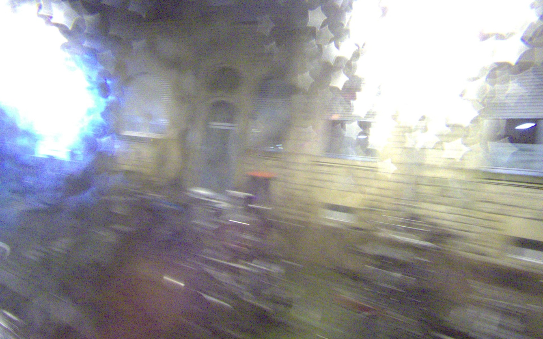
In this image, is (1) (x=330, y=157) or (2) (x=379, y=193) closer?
(2) (x=379, y=193)

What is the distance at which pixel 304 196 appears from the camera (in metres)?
7.15

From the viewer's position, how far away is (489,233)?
521 cm

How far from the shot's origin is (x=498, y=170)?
542cm

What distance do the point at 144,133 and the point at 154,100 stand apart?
1.10 metres

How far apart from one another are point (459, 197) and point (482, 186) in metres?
0.43

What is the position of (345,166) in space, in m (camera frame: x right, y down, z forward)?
(1.74, -0.25, 6.72)

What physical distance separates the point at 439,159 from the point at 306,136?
303 centimetres

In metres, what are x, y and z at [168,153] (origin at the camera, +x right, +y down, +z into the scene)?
(-3.22, -0.71, 8.60)

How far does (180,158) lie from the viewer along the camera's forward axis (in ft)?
27.2

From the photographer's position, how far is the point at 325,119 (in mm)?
7213

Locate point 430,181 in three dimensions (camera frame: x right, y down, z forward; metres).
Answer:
(3.27, 0.09, 5.79)

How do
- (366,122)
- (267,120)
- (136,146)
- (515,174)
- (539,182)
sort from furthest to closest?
(136,146), (267,120), (366,122), (515,174), (539,182)

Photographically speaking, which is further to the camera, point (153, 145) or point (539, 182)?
point (153, 145)

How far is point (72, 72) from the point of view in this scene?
32.1 ft

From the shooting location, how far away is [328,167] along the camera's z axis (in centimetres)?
693

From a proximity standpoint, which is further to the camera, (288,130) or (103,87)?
(288,130)

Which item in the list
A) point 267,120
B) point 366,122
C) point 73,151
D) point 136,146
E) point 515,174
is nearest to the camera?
point 515,174

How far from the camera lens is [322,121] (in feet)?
23.3

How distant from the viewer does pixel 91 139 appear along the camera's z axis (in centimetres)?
510

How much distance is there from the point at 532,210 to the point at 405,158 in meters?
2.31

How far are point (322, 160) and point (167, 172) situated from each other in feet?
15.7

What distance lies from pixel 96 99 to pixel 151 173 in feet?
13.2
